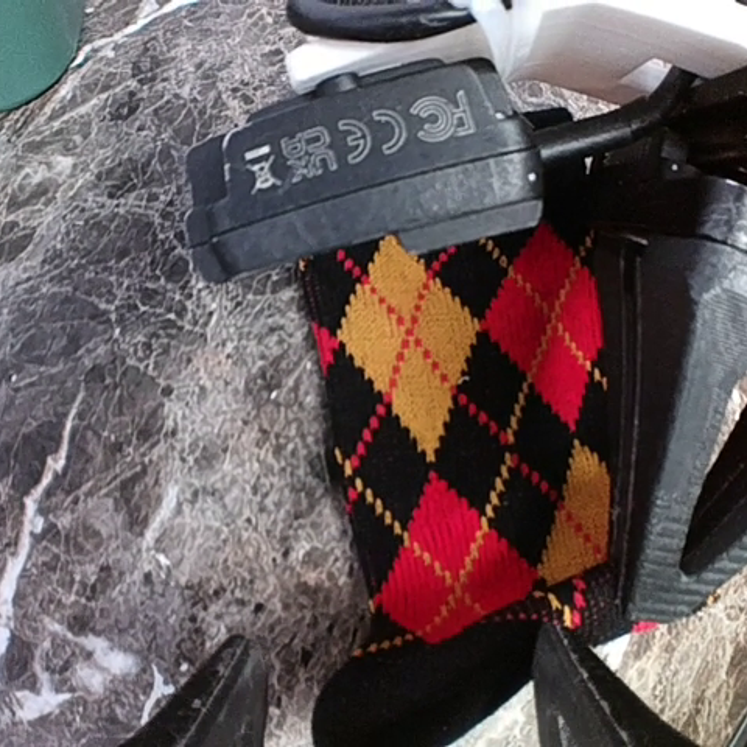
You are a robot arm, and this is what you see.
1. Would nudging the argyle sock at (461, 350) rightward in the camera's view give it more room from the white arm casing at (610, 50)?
no
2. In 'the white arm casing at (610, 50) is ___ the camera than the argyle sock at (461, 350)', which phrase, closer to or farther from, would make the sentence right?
closer to
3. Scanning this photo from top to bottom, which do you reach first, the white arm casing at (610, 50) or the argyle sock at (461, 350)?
the white arm casing
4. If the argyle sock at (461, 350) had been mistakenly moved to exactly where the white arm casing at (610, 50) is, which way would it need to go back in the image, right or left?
left
